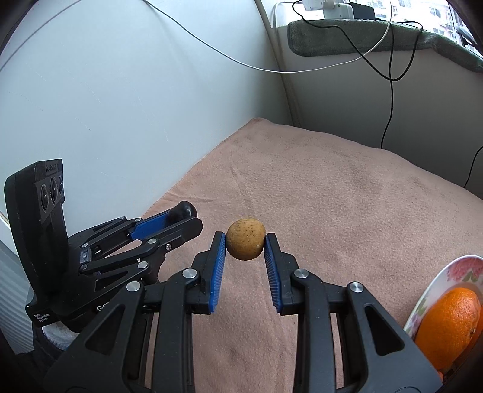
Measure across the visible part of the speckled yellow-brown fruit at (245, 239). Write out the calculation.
Real span ≈ 2.8 cm
Endpoints: (245, 218), (246, 260)
Span in pixels = √((246 - 245)² + (260 - 218)²) = 42 px
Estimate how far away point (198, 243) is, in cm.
22.5
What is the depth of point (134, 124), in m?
0.226
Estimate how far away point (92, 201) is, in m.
0.212
